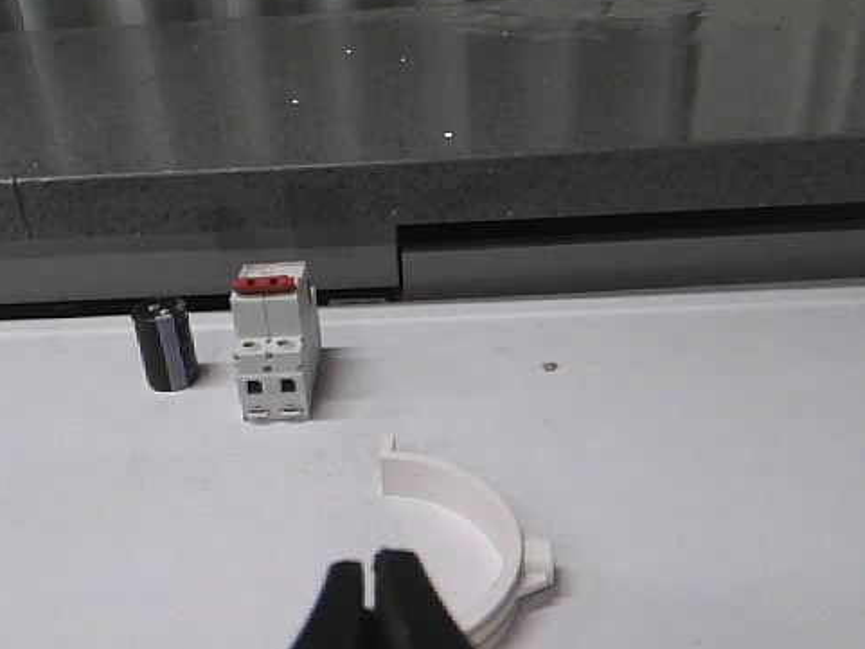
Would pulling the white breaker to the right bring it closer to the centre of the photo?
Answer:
yes
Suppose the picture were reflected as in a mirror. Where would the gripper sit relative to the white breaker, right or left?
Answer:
left
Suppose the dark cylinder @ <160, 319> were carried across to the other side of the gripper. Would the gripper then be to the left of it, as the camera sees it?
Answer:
yes
